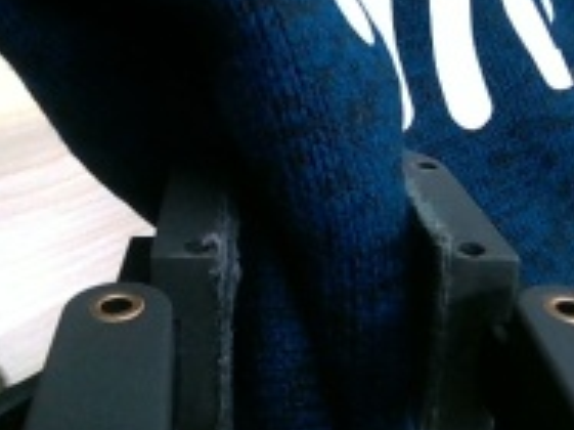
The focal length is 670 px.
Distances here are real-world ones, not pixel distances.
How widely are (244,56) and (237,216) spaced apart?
0.075 ft

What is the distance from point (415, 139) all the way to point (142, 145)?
0.06 m

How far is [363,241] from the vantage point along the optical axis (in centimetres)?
8.4

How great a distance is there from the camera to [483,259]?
74mm

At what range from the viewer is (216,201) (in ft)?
0.29

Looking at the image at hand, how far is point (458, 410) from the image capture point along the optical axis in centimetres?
8.4

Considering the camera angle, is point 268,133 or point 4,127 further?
point 4,127

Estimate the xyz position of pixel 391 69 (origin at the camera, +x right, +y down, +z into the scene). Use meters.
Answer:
(0.015, -0.021, 0.094)

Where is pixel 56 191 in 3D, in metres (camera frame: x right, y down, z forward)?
(-0.127, -0.013, 0.358)

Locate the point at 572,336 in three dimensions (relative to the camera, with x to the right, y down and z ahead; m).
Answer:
(0.028, 0.012, 0.068)

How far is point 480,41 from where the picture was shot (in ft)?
0.50

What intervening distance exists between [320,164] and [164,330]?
2.8cm

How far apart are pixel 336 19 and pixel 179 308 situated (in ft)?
0.14

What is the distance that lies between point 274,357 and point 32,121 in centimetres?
33.4

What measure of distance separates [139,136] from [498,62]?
0.09 metres

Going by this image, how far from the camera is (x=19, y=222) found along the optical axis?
1.098 ft

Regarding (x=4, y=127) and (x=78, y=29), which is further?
(x=4, y=127)

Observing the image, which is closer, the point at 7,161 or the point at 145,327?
the point at 145,327

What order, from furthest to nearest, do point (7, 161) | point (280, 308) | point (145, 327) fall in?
1. point (7, 161)
2. point (280, 308)
3. point (145, 327)

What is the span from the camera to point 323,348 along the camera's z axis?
8.6 centimetres

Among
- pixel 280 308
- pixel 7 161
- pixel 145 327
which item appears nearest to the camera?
pixel 145 327

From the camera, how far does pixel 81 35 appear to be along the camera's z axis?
0.09m

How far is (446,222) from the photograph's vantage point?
0.08 metres
